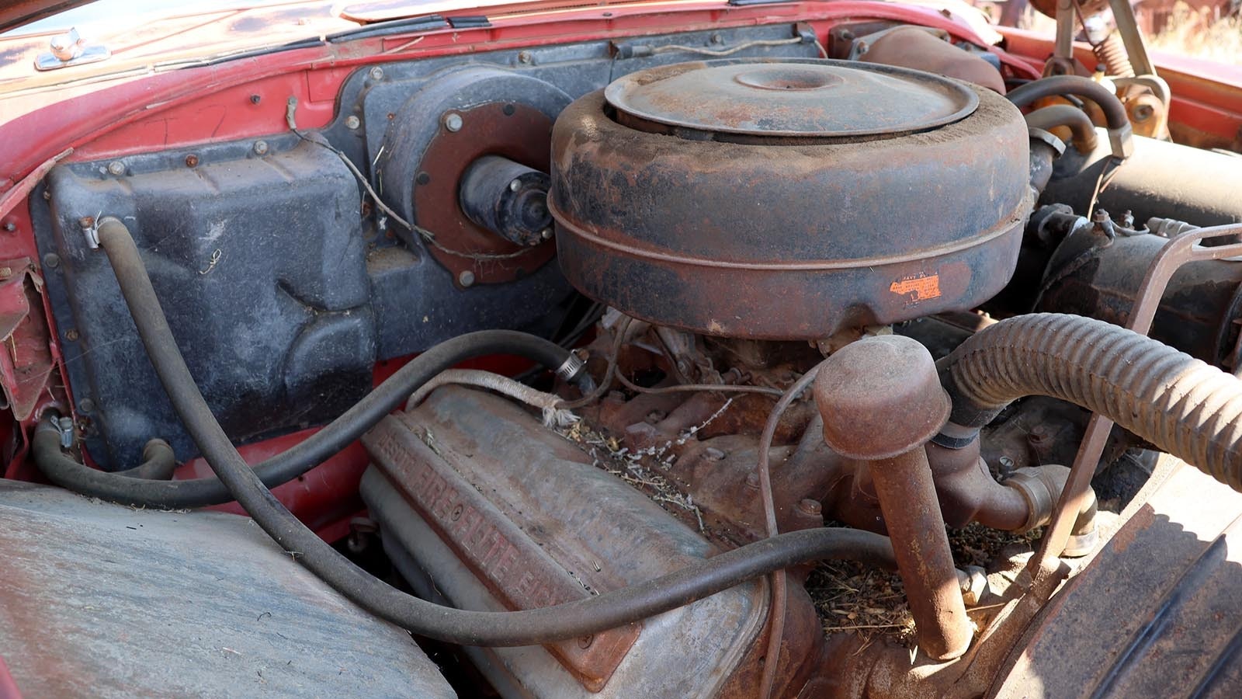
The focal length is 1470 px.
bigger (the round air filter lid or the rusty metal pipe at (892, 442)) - the round air filter lid
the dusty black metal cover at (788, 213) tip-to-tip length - 349 mm
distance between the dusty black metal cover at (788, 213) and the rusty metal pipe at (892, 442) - 211 mm
